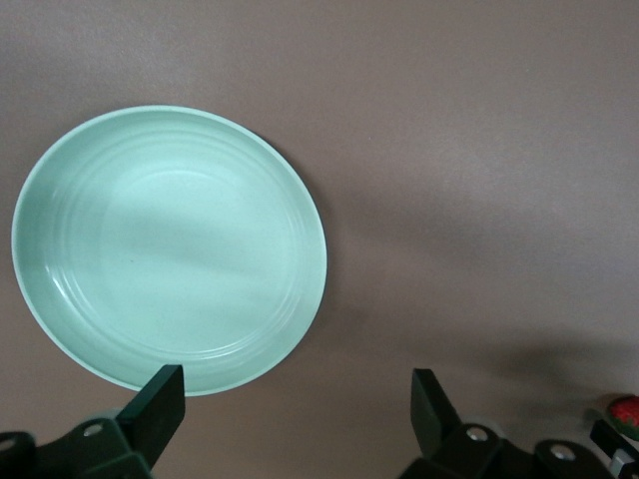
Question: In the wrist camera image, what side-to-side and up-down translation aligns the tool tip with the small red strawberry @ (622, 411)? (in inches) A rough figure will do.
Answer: right 11 / down 4

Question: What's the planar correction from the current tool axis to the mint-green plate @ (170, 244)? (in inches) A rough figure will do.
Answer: left 4 / up 2

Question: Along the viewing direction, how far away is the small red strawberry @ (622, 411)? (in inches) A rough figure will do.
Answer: 13

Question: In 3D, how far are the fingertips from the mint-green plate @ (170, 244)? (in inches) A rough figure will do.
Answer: 6

